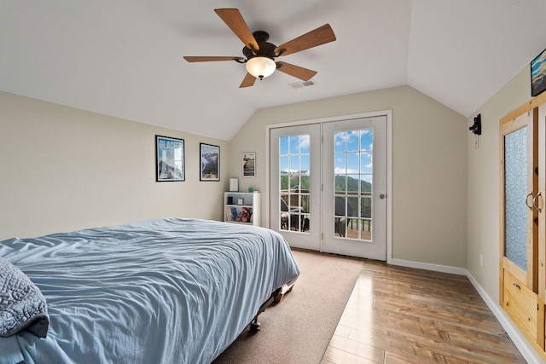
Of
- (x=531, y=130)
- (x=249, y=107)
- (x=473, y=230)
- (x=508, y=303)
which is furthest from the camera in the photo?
(x=249, y=107)

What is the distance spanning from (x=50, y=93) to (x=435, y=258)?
15.5ft

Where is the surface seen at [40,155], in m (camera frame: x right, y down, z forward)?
(-2.25, -0.26, 2.40)

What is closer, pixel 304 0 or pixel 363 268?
pixel 304 0

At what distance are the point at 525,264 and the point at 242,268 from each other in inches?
78.1

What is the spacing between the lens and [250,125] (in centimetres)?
463

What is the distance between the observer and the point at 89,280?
1138mm

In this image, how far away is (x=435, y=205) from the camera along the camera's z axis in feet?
10.6

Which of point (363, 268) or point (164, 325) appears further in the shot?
point (363, 268)

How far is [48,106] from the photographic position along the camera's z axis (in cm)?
246

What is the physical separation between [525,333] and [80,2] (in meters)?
3.93

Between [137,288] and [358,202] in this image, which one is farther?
[358,202]

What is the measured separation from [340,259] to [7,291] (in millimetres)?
3508

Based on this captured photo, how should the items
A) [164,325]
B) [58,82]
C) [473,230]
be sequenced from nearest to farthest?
[164,325], [58,82], [473,230]

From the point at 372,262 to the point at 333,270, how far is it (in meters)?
0.71

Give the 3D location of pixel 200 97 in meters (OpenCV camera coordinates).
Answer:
(-1.03, -1.21, 3.56)

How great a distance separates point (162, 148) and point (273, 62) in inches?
88.0

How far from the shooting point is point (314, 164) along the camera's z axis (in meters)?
4.06

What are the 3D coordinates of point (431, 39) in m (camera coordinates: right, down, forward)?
(1.33, -1.20, 2.09)

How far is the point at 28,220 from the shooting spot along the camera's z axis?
7.70 ft

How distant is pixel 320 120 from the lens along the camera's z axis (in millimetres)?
3979

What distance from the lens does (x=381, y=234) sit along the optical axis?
11.7 feet

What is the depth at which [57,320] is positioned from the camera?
0.84m
